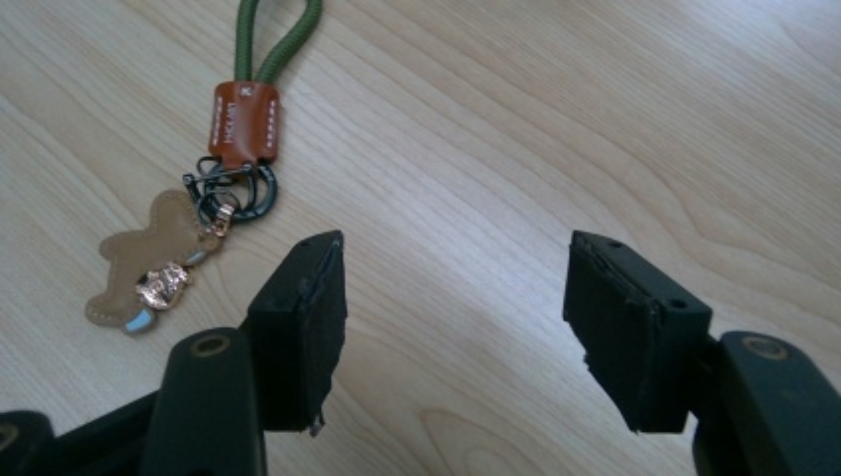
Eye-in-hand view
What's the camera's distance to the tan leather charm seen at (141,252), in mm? 167 millimetres
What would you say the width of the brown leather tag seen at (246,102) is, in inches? 1.0 inches
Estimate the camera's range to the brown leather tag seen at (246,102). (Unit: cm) 17.4 centimetres
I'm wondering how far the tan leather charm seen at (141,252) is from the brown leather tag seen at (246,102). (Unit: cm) 7.2 centimetres
